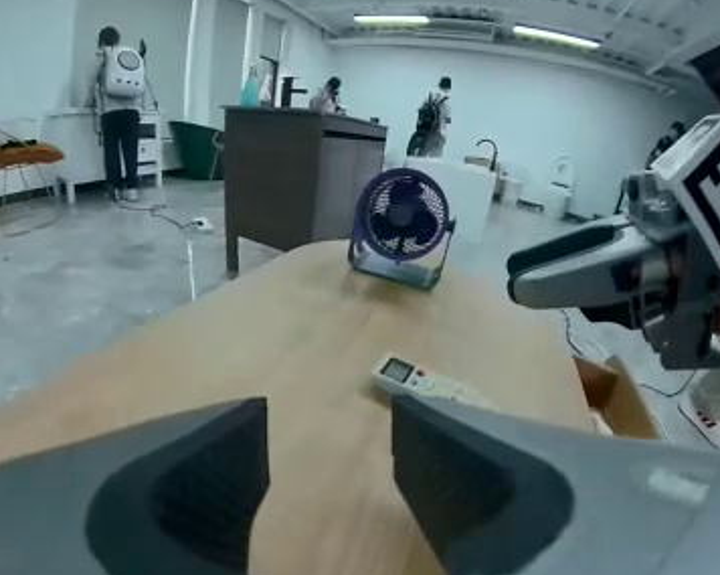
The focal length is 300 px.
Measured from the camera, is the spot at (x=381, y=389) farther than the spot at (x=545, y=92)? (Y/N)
N

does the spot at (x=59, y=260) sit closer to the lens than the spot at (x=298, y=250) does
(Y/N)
N

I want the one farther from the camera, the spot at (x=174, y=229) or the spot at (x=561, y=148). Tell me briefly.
The farther one is the spot at (x=561, y=148).

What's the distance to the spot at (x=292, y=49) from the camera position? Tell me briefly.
About 3.93 meters.

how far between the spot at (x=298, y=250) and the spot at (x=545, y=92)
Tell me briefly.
Just about 5.31 meters.

